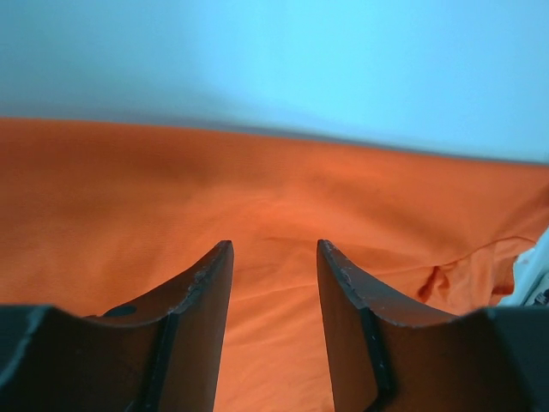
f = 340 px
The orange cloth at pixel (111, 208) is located 3 inches from the end effector's fingertips.
